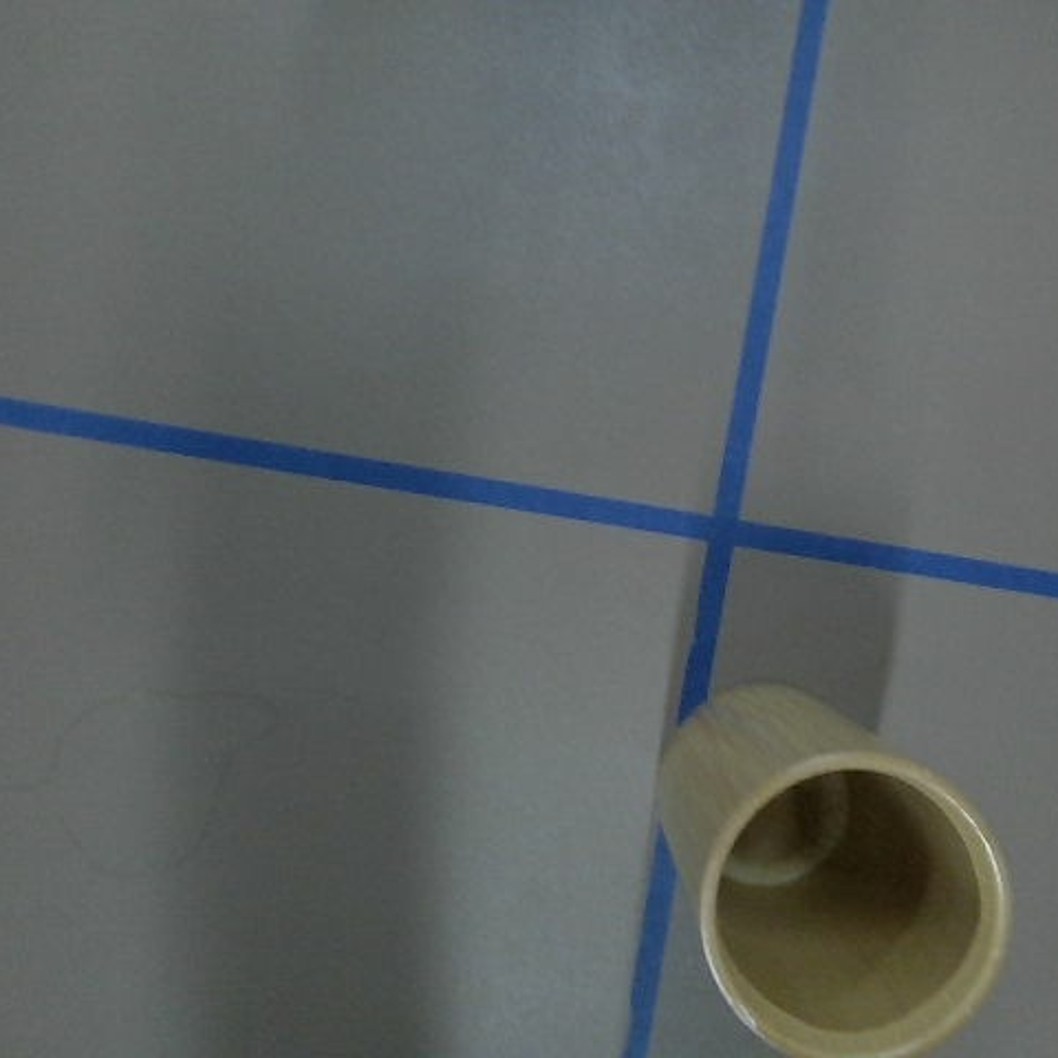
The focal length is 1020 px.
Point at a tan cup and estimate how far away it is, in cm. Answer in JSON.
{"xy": [845, 882], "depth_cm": 36.0}
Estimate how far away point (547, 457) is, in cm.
38.5
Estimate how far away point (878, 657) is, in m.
0.393
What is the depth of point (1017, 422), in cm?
39.7
